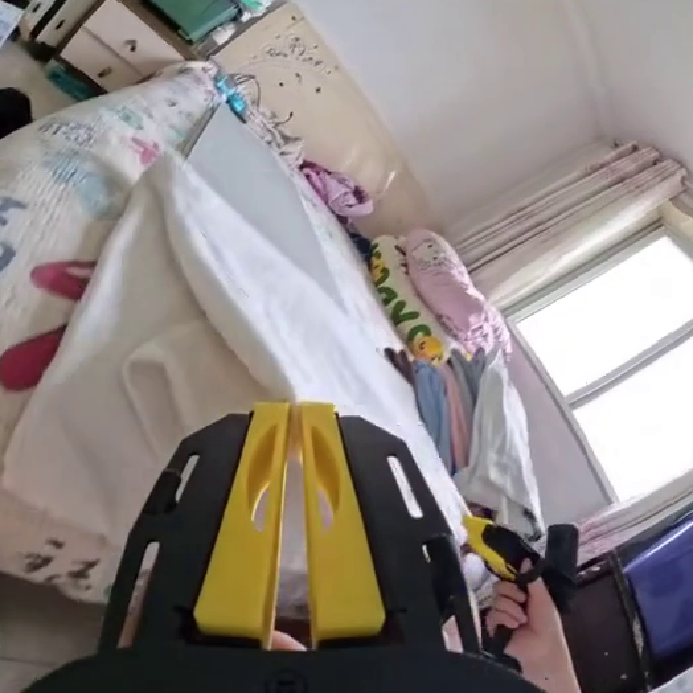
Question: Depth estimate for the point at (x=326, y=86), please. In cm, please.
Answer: The estimated depth of the point at (x=326, y=86) from the camera is 190.2 cm.

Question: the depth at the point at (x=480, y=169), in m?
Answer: Seen from the camera, the point at (x=480, y=169) lies at a depth of 2.592 m.

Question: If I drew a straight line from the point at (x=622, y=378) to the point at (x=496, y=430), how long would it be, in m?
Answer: Measured point to point, the point at (x=622, y=378) and the point at (x=496, y=430) are 1.740 m apart.

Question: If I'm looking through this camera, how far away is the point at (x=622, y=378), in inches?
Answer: Along the camera's viewing axis, the point at (x=622, y=378) is 72.2 in out.

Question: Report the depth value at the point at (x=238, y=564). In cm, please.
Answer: The point at (x=238, y=564) is at a depth of 6.3 cm.

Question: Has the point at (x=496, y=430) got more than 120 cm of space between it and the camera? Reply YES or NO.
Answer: NO

